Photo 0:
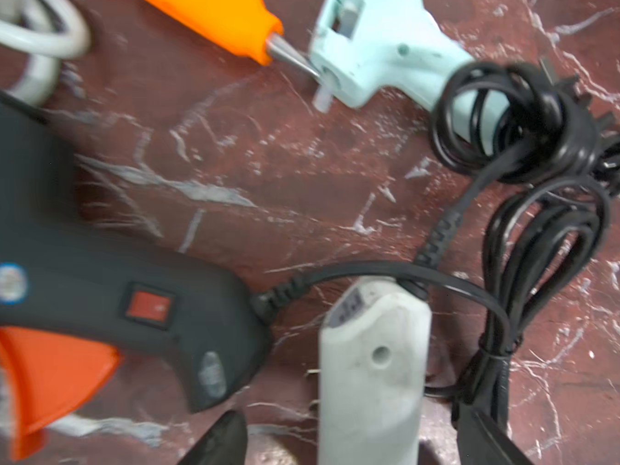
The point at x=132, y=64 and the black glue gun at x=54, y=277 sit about 101 mm from each other.
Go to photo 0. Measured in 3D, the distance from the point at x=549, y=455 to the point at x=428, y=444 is 71 mm.
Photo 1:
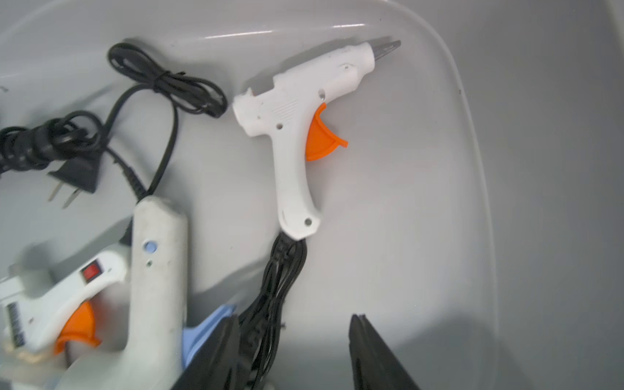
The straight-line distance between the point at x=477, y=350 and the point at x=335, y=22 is 234 mm.
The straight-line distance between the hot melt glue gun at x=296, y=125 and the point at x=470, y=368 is 191 mm.
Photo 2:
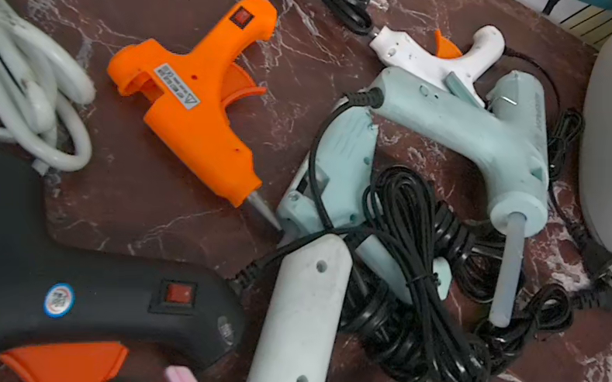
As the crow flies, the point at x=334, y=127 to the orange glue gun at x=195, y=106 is 85 mm.
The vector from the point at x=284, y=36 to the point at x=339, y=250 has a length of 163 mm.
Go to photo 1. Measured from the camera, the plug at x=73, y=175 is 172 mm away.
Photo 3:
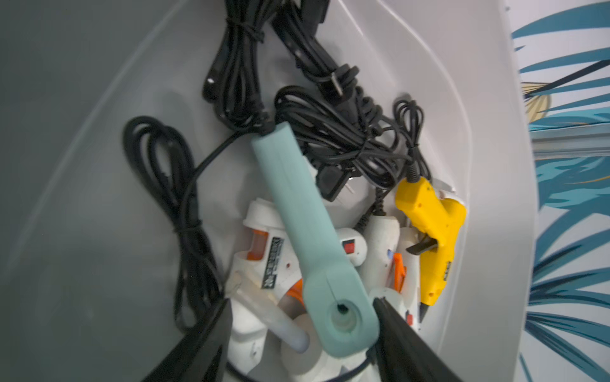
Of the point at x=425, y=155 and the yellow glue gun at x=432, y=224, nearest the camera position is the yellow glue gun at x=432, y=224.
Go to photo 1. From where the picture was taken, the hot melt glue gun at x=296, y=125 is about 167 mm away.
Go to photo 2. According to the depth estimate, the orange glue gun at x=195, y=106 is 300 mm from the camera.
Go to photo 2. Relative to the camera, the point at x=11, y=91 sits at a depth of 264 mm.
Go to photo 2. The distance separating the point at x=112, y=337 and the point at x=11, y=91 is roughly 116 mm.
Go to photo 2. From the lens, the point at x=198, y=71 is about 309 mm away.
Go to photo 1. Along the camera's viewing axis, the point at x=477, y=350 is 175 mm out.
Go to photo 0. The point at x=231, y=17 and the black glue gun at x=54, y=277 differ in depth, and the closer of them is the black glue gun at x=54, y=277.
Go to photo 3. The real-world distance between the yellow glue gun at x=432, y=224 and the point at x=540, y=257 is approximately 311 mm.
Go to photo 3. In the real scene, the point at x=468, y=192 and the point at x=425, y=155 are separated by 116 mm, point to point.
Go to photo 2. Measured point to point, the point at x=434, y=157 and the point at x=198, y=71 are 182 mm apart.
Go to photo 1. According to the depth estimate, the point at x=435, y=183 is 184 mm from the camera.
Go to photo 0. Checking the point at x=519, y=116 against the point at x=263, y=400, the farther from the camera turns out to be the point at x=263, y=400.
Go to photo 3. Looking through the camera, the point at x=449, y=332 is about 311 mm away.
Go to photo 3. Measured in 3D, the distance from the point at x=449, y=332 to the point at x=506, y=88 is 304 mm.
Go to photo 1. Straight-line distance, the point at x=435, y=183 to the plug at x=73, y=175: 270 mm.
